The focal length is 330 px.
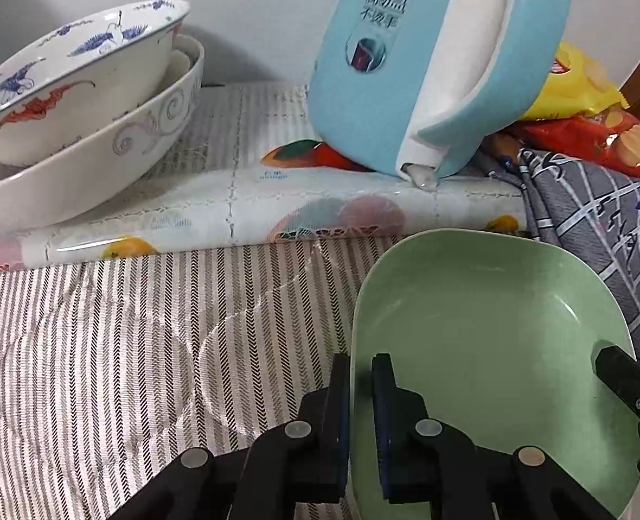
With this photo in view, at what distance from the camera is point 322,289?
192 millimetres

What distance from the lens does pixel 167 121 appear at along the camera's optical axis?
0.524 feet

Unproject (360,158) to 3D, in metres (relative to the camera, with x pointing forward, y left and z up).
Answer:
(0.225, -0.027, 0.071)

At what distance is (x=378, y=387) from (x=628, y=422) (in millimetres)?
133

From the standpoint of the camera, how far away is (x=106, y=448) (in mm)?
128

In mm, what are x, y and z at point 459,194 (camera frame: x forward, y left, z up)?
(207, -92, 45)

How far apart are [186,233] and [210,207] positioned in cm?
1.9

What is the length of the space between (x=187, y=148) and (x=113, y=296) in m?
0.123

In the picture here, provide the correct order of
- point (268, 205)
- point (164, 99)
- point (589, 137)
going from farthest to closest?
point (589, 137), point (268, 205), point (164, 99)

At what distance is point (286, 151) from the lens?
0.800ft

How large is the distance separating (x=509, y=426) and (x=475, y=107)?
0.146m

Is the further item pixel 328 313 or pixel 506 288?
pixel 328 313

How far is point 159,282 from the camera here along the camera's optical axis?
179 mm

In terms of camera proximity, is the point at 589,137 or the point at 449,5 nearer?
the point at 449,5

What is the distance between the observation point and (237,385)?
15.9 cm

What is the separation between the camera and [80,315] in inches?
6.29

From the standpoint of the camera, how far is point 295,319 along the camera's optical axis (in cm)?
18.0

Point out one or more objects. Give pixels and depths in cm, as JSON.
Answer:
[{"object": "fruit-print mat", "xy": [235, 217], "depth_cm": 17.8}, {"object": "pale green squarish plate", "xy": [496, 353], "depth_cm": 13.5}]
